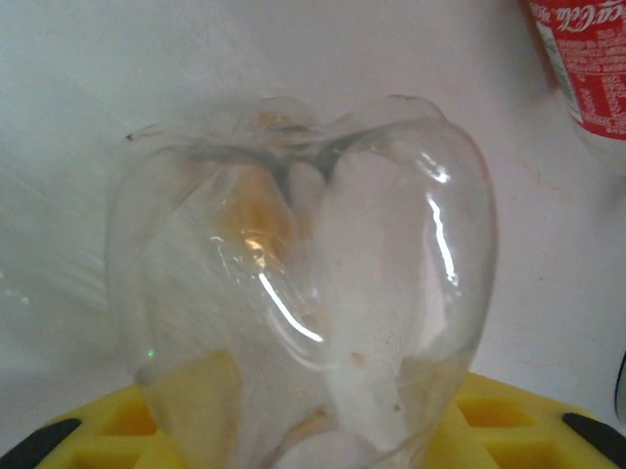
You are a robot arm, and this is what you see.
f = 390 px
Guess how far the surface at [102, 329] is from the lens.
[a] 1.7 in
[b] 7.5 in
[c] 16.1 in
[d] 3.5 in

[d]

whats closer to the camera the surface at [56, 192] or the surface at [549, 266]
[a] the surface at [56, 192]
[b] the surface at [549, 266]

[a]

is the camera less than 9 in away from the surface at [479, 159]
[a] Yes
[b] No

[a]

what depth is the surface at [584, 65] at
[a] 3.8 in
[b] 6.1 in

[a]

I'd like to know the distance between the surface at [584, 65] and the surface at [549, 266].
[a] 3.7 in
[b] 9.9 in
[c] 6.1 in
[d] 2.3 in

[a]

